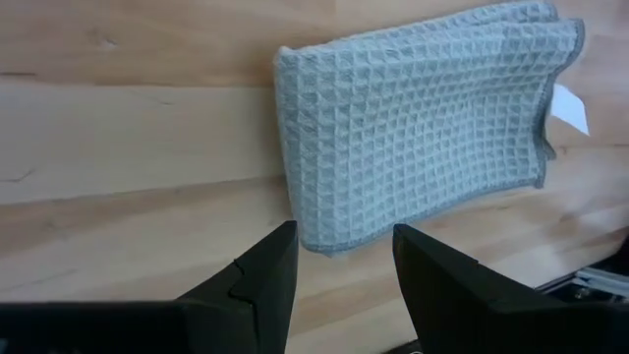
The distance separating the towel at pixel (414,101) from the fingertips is 8.2 cm.
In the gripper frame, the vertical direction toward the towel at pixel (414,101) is up.
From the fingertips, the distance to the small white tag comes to 24.9 cm.
